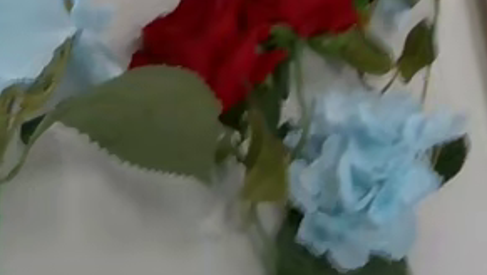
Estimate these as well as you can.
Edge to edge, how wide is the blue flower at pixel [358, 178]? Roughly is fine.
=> 0.08 metres
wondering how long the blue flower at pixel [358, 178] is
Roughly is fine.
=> 0.13 metres
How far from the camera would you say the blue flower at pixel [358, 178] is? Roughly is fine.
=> 0.42 metres
